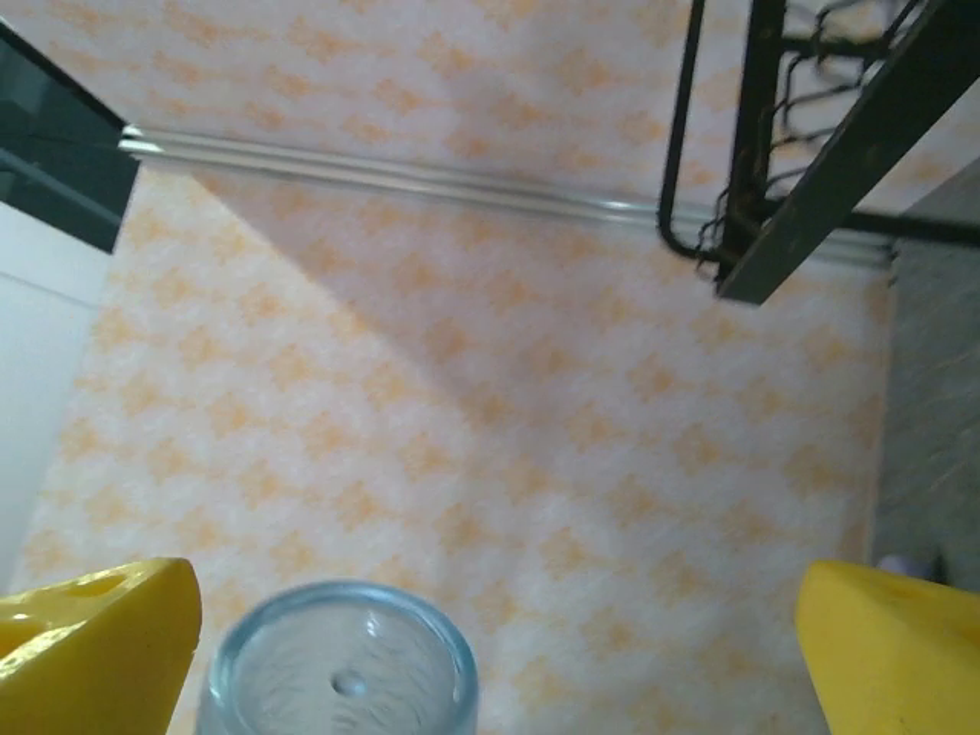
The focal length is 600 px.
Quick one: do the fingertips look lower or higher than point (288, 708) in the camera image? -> Higher.
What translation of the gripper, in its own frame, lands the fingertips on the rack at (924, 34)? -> Right by 3.6 in, up by 3.1 in, forward by 3.0 in.
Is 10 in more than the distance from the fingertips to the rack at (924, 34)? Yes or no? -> Yes.
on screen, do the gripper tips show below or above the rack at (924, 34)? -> Below.
